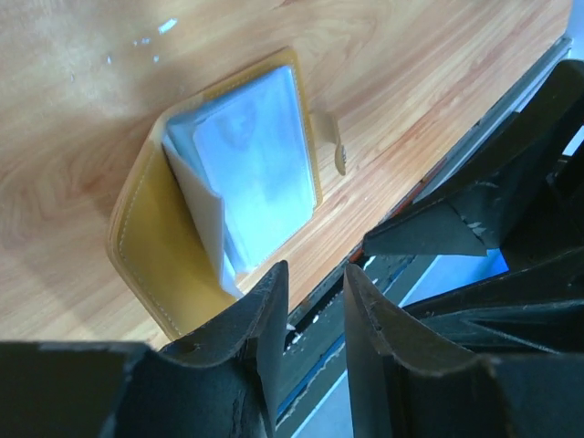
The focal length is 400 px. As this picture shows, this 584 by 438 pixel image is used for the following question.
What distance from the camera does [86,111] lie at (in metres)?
0.15

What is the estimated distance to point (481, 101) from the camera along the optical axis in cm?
41.8

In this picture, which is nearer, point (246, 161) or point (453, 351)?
point (453, 351)

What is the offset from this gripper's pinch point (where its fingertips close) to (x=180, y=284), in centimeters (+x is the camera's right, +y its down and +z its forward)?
(-6.4, 1.3, 4.8)

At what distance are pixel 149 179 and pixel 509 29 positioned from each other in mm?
410

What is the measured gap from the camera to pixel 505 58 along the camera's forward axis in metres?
0.42

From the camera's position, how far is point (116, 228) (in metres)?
0.17

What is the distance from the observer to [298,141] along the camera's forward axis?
0.715ft

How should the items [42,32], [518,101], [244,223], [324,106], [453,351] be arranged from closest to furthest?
[453,351]
[42,32]
[244,223]
[324,106]
[518,101]

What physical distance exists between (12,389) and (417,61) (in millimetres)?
318

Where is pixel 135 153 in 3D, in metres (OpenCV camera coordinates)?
(-0.065, -0.027, 0.169)

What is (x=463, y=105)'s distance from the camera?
0.39 metres

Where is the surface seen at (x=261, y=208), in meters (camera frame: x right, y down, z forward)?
(-0.016, -0.006, 0.217)

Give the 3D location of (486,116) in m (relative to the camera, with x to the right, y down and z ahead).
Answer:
(0.231, -0.122, 0.452)

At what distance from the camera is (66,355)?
0.03 metres

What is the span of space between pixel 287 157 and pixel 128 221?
87 mm

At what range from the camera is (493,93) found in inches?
17.00

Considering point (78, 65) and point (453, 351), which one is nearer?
point (453, 351)

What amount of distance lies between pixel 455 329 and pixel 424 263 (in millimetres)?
330

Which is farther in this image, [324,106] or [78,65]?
[324,106]

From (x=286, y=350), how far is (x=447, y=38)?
28.7 centimetres

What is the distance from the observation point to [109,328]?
19.3 centimetres

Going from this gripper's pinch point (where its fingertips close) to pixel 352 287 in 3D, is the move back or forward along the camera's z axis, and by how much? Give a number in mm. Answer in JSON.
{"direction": "back", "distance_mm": 37}

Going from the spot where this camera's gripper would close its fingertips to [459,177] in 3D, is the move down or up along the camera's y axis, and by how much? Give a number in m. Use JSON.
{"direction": "up", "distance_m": 0.038}

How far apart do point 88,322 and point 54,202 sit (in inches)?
2.39

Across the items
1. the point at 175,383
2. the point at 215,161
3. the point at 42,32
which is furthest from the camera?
the point at 215,161

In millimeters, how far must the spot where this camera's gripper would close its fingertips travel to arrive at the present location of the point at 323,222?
140
